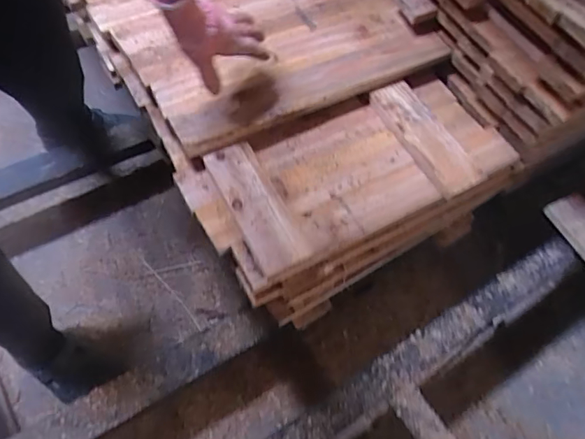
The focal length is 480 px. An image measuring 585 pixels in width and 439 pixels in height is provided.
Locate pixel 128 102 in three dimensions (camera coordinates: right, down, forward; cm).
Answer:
(-39.9, -28.5, 117.2)

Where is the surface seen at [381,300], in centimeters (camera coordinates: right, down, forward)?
(17.8, 16.3, 96.6)

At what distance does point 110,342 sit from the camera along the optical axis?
0.869m

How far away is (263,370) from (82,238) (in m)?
0.453

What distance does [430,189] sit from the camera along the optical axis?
74.8 centimetres

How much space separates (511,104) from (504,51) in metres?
0.096

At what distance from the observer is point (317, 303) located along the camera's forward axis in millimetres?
765

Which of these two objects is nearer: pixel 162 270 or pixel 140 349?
pixel 140 349

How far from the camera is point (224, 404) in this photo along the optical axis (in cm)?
82.8

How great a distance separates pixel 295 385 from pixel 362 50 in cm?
59.8

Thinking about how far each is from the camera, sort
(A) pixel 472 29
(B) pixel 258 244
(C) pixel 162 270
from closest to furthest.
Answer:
(B) pixel 258 244, (A) pixel 472 29, (C) pixel 162 270

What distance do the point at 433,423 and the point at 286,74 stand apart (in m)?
0.580

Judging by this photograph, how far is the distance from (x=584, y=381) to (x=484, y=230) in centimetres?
34.0

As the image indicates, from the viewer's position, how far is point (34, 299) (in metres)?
0.776

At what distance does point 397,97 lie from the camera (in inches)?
32.57

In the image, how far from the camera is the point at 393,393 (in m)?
0.700

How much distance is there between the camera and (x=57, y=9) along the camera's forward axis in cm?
90.0

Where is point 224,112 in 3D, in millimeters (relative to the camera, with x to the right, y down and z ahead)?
(-105, -165, 741)

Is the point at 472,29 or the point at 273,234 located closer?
the point at 273,234

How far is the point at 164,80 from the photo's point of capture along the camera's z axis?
2.484 ft

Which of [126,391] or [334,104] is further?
[334,104]

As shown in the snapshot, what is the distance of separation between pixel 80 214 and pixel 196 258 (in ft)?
0.876

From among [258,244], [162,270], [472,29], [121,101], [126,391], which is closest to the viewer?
[258,244]
